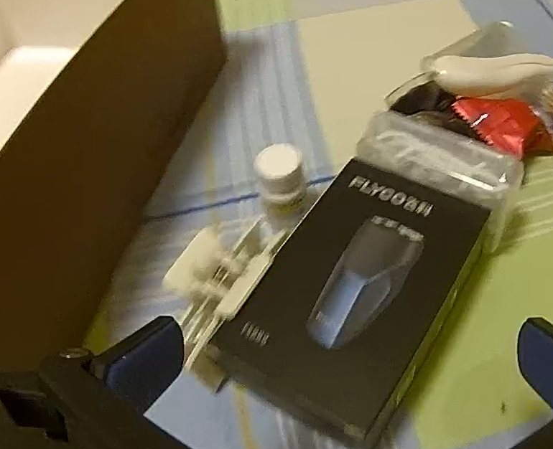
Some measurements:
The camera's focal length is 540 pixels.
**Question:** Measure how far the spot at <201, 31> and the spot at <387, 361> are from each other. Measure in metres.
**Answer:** 0.26

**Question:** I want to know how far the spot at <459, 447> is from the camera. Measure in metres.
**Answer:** 0.22

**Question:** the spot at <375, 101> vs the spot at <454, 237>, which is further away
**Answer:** spot at <375, 101>

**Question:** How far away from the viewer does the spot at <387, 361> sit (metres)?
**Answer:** 0.21

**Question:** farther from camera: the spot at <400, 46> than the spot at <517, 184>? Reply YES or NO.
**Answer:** YES.

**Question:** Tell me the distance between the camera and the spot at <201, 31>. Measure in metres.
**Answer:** 0.35

